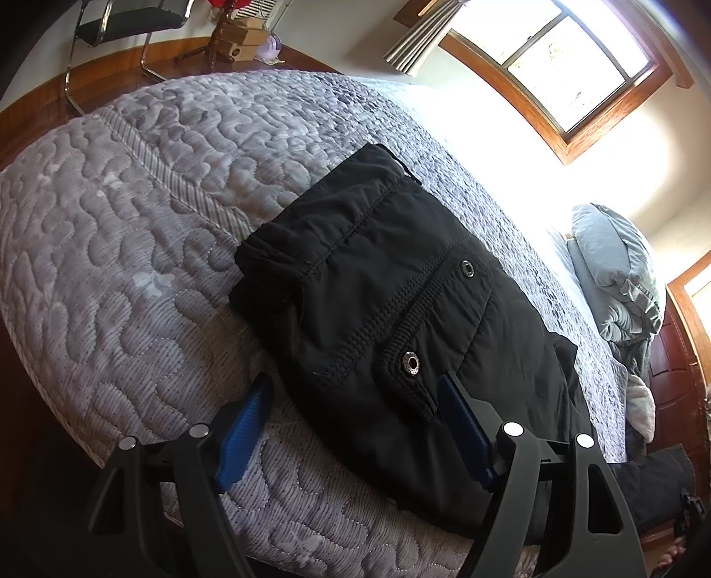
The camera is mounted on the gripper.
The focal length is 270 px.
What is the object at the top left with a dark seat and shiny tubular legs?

A chair

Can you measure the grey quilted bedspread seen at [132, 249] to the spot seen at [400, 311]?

14.7cm

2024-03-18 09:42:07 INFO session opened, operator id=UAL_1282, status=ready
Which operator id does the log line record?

UAL_1282

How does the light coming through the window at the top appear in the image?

It is very bright, with the window panes looking washed out.

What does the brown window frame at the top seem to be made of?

Wood

